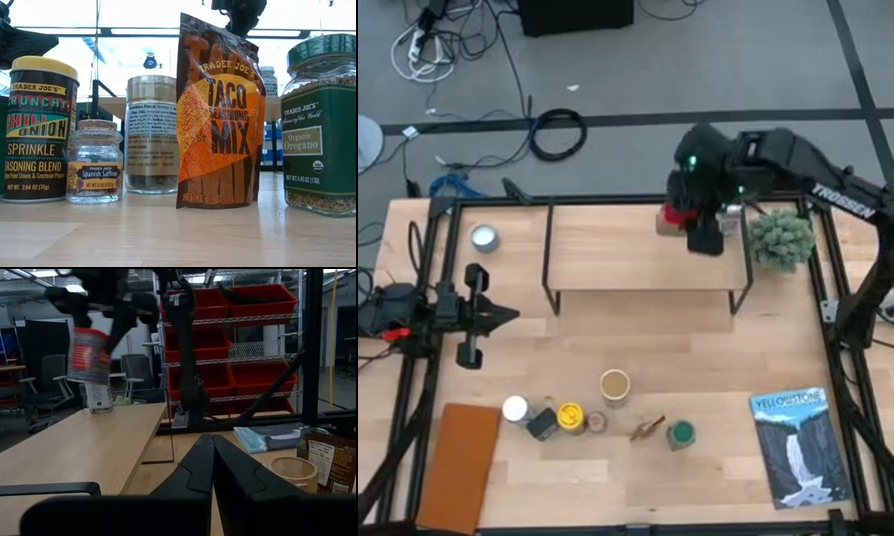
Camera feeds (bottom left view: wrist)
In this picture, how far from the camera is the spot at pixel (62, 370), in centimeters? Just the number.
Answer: 378.1
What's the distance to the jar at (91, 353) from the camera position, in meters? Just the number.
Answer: 0.387
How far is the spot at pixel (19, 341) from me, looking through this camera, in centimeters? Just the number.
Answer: 383.5
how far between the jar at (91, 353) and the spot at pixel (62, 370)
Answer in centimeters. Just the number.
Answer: 378.3
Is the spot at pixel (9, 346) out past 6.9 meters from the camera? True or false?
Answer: False
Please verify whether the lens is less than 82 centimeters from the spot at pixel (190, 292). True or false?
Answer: True
